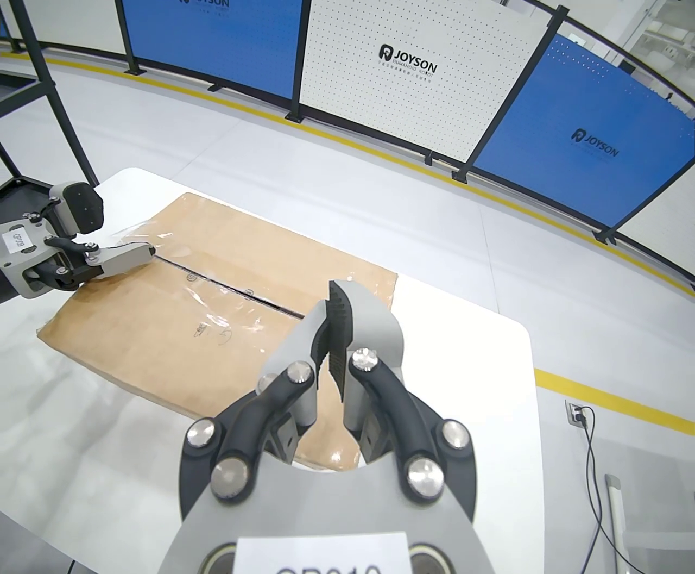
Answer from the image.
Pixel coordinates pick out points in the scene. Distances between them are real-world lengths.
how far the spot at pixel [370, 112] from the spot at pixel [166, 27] 168.1 cm
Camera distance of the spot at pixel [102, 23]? 183.6 cm
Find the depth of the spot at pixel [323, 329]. 11.3 cm
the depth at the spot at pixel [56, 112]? 54.5 cm
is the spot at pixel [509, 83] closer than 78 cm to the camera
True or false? false
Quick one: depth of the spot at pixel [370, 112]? 207.1 cm
